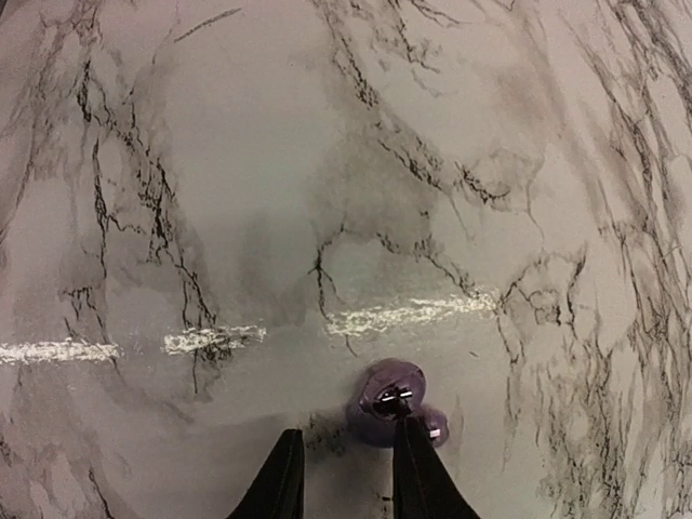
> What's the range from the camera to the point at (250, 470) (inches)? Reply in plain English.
The camera sees the point at (250, 470) at a depth of 3.9 in.
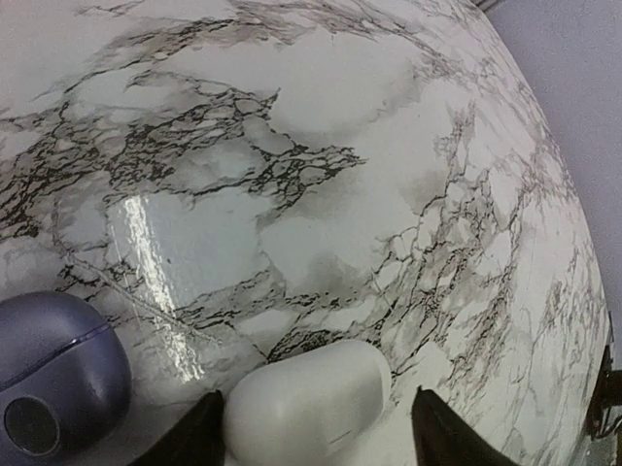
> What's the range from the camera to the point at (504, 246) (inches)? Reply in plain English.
The camera sees the point at (504, 246) at a depth of 9.3 in.
